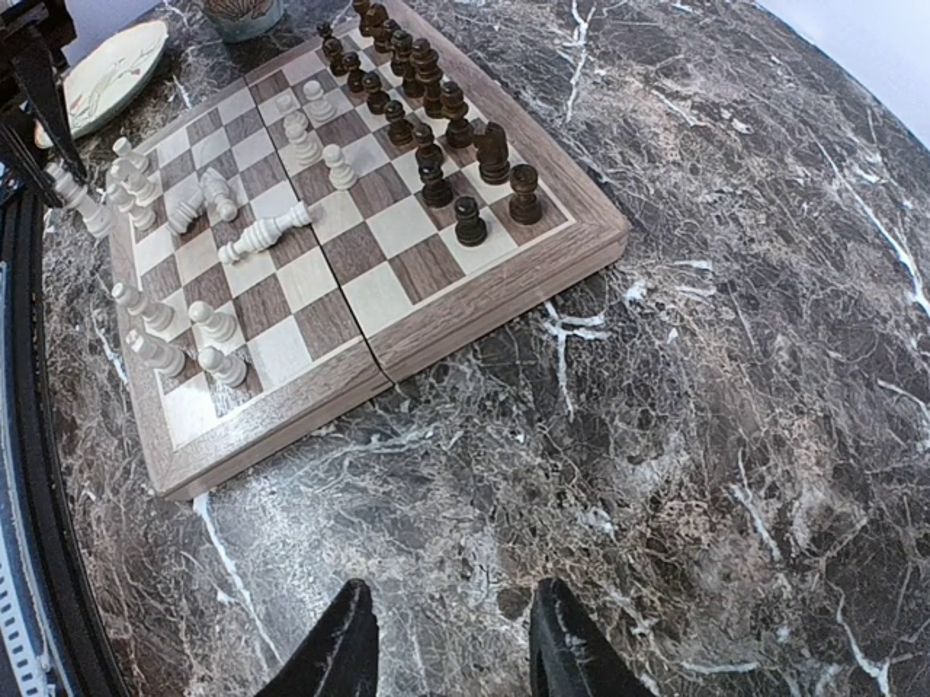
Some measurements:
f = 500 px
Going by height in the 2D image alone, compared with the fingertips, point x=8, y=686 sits lower.
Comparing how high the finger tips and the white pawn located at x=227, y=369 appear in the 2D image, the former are lower.
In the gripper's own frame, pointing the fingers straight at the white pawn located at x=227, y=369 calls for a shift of 0.11 metres left and 0.02 metres down.
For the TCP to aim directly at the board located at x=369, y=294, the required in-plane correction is 0.04 metres left and 0.01 metres up.
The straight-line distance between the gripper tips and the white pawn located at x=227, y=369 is 0.18 metres.
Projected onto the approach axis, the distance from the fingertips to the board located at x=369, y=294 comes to 0.17 metres.
